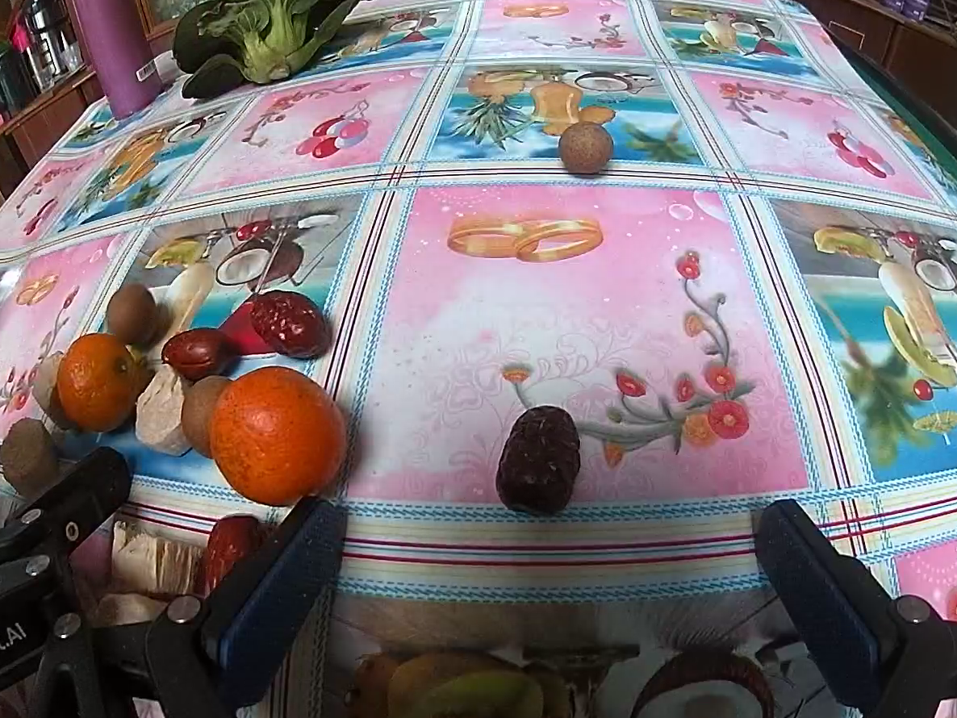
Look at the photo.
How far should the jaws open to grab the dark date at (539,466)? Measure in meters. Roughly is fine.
0.02m
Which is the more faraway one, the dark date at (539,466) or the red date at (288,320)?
the red date
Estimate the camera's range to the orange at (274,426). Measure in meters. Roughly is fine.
0.10m
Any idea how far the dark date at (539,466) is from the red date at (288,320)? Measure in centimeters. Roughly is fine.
9cm
